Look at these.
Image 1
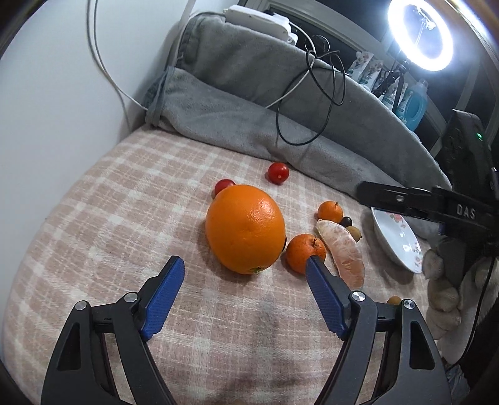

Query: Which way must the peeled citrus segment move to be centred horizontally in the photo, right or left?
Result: left
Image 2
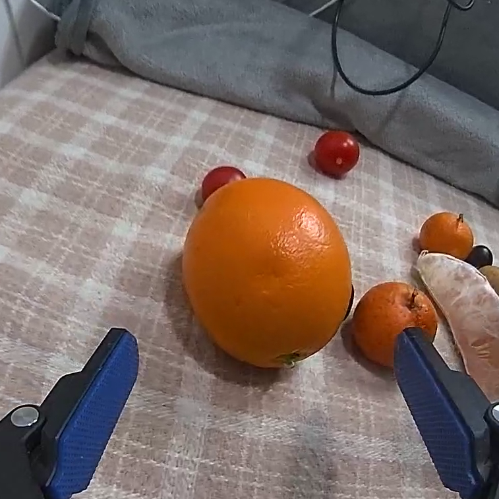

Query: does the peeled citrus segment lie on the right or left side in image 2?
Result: right
